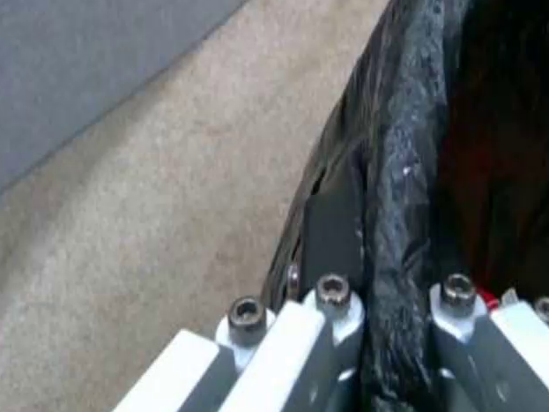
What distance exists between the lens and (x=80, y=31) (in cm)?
44.0

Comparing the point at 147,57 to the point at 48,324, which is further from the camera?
the point at 147,57

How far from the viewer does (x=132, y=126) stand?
0.52m

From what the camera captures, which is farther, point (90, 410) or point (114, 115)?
point (114, 115)

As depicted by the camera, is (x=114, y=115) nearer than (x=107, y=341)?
No

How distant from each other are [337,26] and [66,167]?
0.37 meters

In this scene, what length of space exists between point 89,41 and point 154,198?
0.14 meters

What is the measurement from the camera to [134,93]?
21.08 inches

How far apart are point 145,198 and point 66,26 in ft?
0.47

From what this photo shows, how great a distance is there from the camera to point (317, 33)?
23.23 inches

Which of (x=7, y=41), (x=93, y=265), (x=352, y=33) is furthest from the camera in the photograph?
(x=352, y=33)

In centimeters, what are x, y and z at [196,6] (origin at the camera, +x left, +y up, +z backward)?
(9.3, 18.3, -53.6)

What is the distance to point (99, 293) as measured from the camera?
0.44 metres

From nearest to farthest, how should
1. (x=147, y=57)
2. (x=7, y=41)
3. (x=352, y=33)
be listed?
(x=7, y=41) < (x=147, y=57) < (x=352, y=33)

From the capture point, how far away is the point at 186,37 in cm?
54.8

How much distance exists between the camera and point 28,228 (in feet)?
1.52

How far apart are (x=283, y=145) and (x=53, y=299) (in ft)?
0.86

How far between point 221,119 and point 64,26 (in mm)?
174

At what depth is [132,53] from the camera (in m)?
0.50

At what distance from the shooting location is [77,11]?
42.6 centimetres

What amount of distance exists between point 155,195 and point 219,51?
177 mm

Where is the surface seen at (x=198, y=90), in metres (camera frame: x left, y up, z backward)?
(0.091, 0.107, -0.543)

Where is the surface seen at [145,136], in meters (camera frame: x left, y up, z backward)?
(0.145, 0.060, -0.513)
